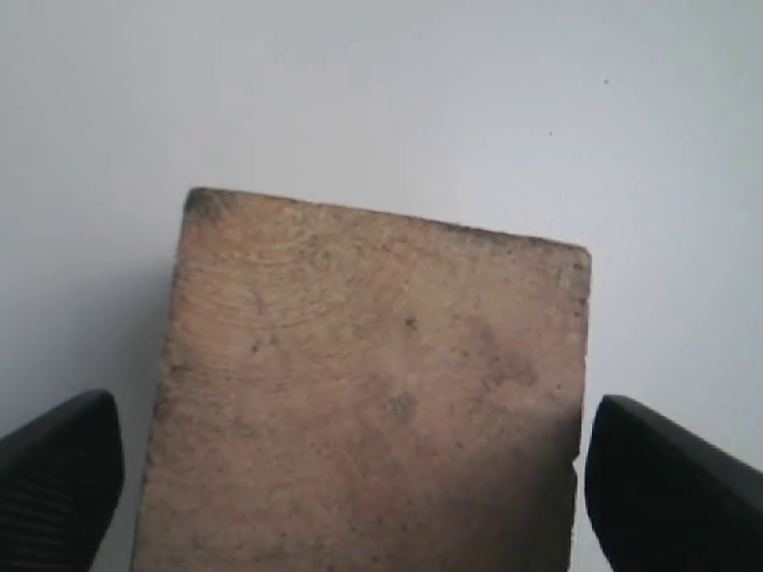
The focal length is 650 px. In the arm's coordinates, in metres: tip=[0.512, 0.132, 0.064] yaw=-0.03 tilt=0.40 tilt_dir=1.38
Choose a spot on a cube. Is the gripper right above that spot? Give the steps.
Cube: at (368, 417)
Going straight down, the gripper lands at: (356, 474)
Offset right in the picture ~ 0.000 m
Offset up in the picture ~ 0.013 m
Picture right, in the arm's axes = (cos(yaw), sin(yaw)) = (cos(-0.03), sin(-0.03)) = (1.000, -0.030)
Picture up, in the arm's axes = (-sin(yaw), cos(yaw)) = (0.030, 1.000)
Move = offset right * picture right + offset up * picture up = 0.000 * (1.000, -0.030) + 0.013 * (0.030, 1.000) = (0.000, 0.013) m
Goal = tip + move = (0.512, 0.132) + (0.000, 0.013) = (0.512, 0.145) m
Length of the move = sqrt(0.000**2 + 0.013**2) = 0.013 m
Lined up (within 0.02 m)? 0.013 < 0.02, so yes
